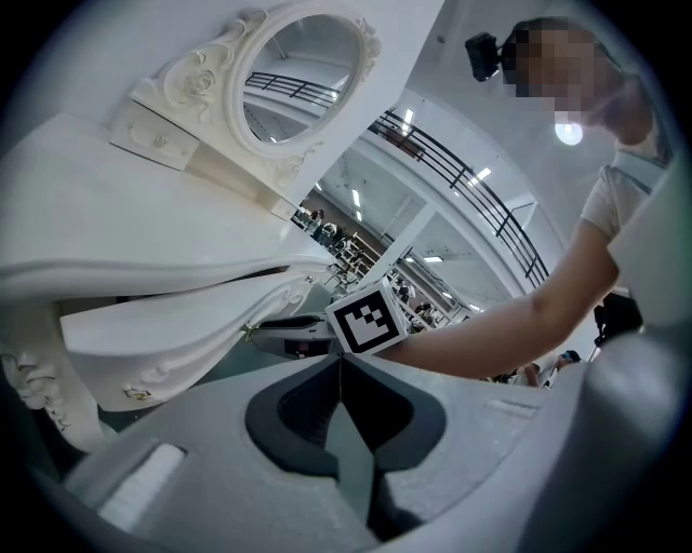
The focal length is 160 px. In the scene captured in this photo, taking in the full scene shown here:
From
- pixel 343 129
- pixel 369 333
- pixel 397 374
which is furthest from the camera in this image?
pixel 343 129

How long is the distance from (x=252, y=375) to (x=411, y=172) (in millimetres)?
3314

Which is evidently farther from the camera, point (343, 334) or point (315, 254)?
point (315, 254)

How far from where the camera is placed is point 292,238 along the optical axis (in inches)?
20.58

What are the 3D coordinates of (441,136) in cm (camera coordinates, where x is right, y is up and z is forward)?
(210.2, 298.9, 258.2)

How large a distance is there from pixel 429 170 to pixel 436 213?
2.819ft

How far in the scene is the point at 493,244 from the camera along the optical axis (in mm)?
2370

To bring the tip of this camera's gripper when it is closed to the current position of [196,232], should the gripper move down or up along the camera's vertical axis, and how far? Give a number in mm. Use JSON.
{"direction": "up", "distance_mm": 101}

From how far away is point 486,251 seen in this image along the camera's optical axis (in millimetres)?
2458

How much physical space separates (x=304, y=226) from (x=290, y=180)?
16.058ft

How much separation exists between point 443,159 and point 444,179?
473 millimetres

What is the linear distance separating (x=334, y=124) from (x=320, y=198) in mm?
4805

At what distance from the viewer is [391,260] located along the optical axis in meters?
2.700

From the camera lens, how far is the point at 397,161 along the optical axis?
250.7cm

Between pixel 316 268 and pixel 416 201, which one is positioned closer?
pixel 316 268

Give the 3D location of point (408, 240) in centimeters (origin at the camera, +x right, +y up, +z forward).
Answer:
(107.8, 58.3, 261.7)

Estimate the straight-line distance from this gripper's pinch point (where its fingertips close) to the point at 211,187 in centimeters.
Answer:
48.0

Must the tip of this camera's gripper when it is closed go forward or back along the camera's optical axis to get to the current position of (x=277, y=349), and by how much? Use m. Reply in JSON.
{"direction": "forward", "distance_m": 0.076}

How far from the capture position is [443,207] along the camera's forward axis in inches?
97.32

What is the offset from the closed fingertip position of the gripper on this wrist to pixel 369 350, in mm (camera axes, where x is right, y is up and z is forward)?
(17, -22, 42)

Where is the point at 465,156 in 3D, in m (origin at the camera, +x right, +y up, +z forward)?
(2.598, 2.552, 2.560)

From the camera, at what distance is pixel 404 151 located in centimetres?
266.6

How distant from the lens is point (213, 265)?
0.132m

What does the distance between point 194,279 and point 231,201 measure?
1.153ft

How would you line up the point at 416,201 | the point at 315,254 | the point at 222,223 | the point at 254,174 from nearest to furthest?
the point at 222,223
the point at 254,174
the point at 315,254
the point at 416,201

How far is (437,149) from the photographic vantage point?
2.547 metres

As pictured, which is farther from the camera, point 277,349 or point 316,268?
point 316,268
